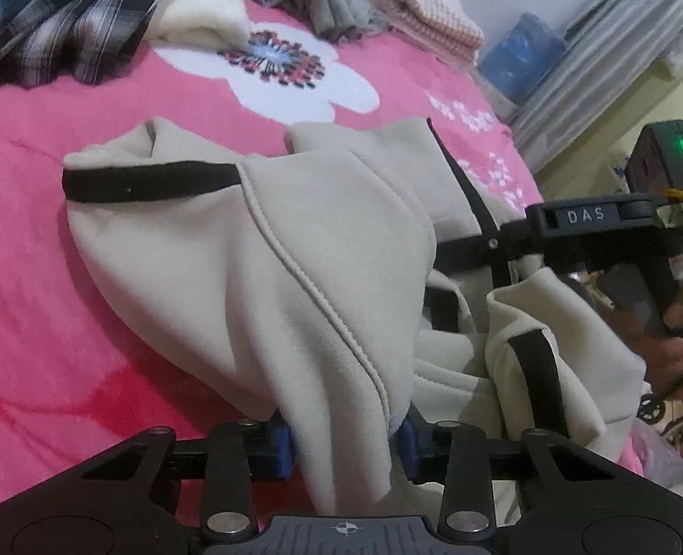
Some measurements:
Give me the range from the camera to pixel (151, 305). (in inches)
About 5.3 in.
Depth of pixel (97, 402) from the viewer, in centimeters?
About 14.0 cm.
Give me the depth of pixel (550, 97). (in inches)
About 56.4 in.
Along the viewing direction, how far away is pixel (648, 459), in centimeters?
About 100.9 cm.
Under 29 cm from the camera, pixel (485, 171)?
No.
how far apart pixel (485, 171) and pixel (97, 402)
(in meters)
About 0.465 m.
